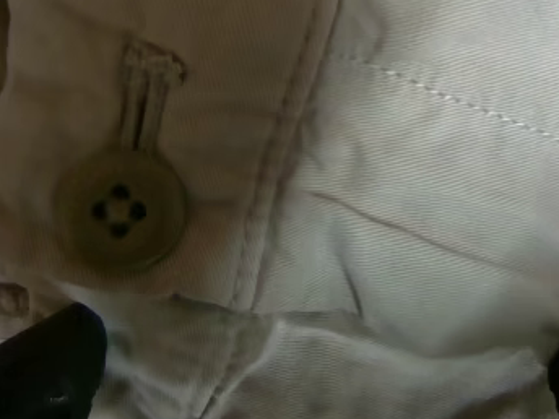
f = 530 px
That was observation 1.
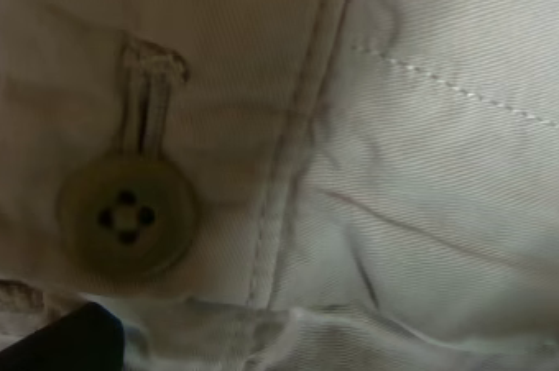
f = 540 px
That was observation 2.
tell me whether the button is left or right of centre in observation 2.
Left.

